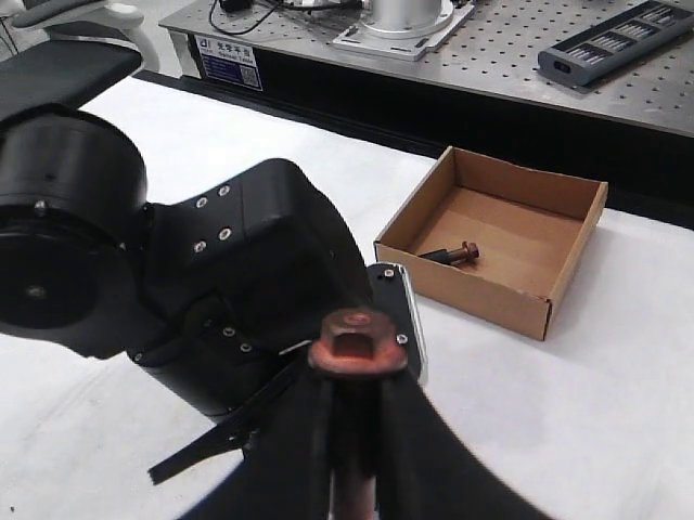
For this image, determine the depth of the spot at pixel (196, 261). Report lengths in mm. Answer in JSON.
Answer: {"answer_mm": 189}
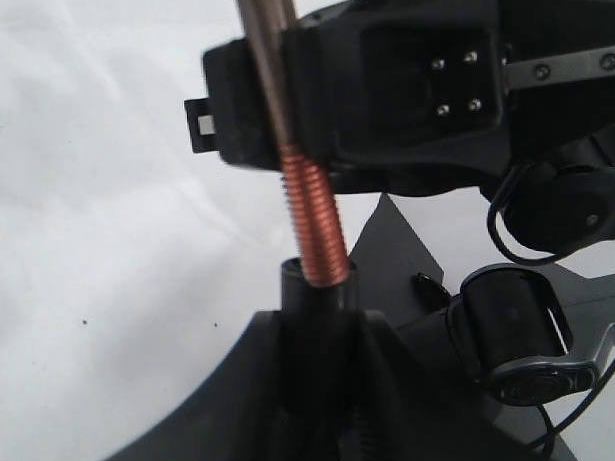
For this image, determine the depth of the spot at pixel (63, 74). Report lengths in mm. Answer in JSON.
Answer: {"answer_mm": 330}
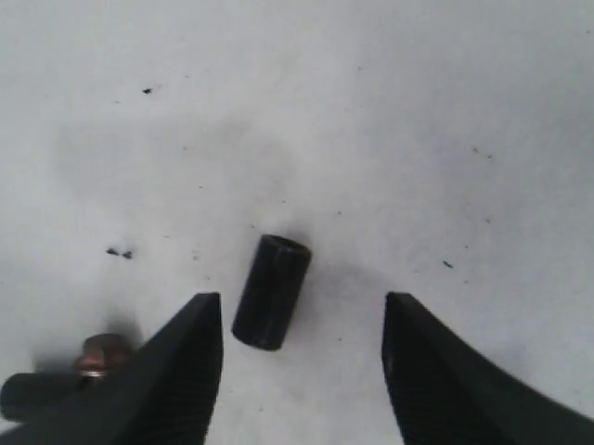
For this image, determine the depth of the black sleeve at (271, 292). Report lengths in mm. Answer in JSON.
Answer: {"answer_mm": 144}
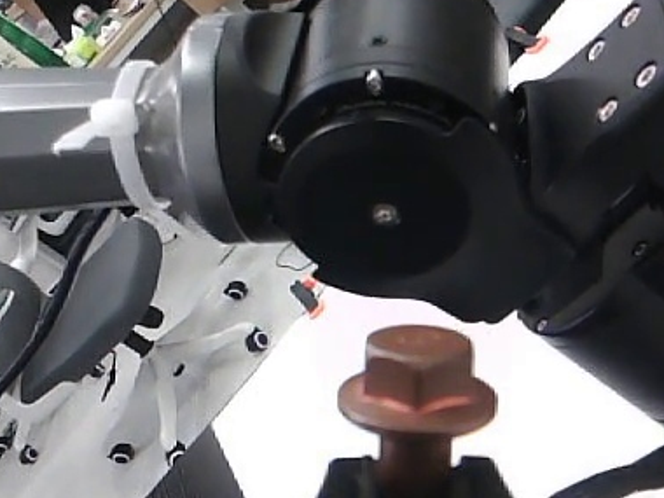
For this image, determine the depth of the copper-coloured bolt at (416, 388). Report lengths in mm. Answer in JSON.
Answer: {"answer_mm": 101}
